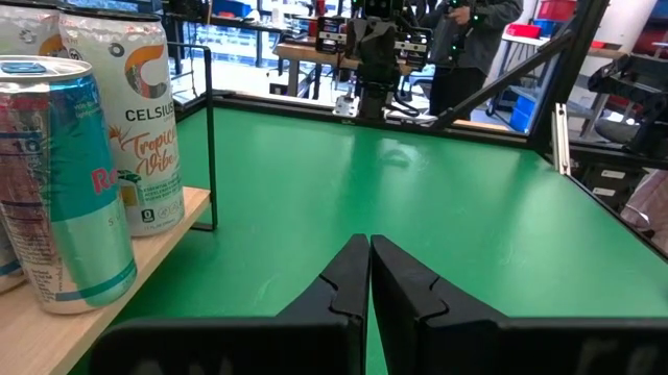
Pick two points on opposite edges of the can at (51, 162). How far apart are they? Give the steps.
True size: about 13.7 cm
Edge pixels: (29, 57), (83, 310)
Size in pixels = sqrt((83 - 29)^2 + (310 - 57)^2) = 259 px
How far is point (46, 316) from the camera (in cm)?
18.9
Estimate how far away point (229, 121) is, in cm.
67.6
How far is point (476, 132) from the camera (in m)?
0.753
